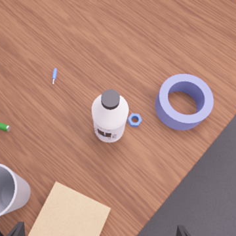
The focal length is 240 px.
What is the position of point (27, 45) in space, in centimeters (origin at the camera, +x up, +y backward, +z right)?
(17.8, -58.4, -22.3)

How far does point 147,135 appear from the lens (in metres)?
0.522

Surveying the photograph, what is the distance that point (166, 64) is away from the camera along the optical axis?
583mm

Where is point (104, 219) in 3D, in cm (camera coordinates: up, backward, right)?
(-18.7, -44.3, -2.5)

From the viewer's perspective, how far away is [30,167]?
0.487 metres

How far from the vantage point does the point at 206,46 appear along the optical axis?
60.5 centimetres

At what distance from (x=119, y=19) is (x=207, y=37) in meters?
0.226

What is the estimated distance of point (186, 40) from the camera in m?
0.609

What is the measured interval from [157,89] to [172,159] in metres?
0.162

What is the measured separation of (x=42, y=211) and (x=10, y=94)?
267 millimetres

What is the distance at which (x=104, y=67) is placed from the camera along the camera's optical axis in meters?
0.574

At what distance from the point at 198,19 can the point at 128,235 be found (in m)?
0.538

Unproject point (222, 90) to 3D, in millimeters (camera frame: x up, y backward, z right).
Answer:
(62, -566, 238)

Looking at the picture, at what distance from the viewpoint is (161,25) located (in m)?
0.621

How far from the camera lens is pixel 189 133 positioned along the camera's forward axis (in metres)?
0.528

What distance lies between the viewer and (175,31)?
0.616 meters
